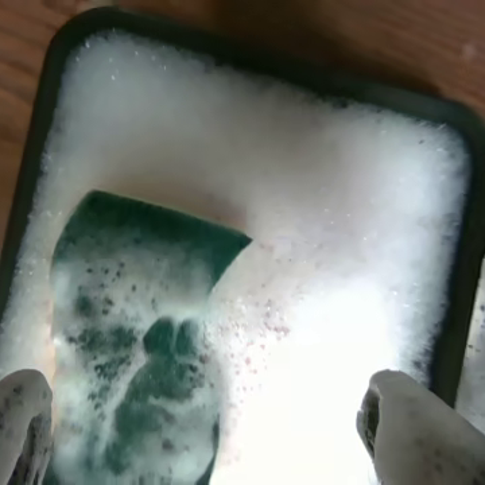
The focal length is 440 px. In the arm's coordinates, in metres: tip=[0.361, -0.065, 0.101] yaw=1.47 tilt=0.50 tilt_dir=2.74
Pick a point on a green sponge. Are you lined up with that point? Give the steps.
Green sponge: at (127, 336)
Where the gripper would land: (174, 334)
Error right in the image ≈ -0.017 m
Error up in the image ≈ 0.000 m
Image right, in the arm's axes = (cos(yaw), sin(yaw)) = (cos(1.47), sin(1.47)) = (0.101, 0.995)
Image up, in the arm's axes = (-sin(yaw), cos(yaw)) = (-0.995, 0.101)
Move = error right × image right + error up × image up = -0.017 × (0.101, 0.995) + 0.000 × (-0.995, 0.101) = (-0.002, -0.017) m
Goal = tip + move = (0.361, -0.065) + (-0.002, -0.017) = (0.359, -0.082) m
Distance to move = √((-0.002)² + (-0.017)²) = 0.017 m
Lined up (within 0.02 m)? 0.017 < 0.02, so yes
